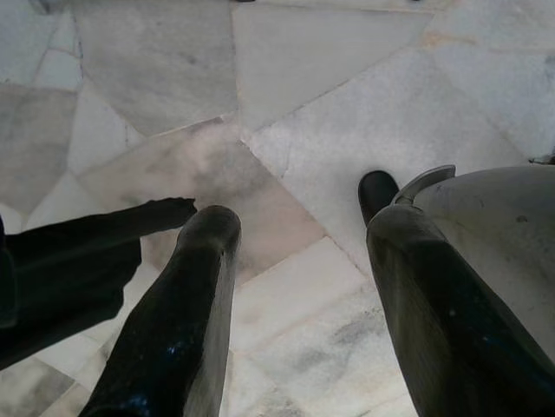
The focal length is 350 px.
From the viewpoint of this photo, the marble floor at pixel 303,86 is 22 inches away.
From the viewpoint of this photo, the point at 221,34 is 22 inches away.
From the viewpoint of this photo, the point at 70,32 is 24 inches away.
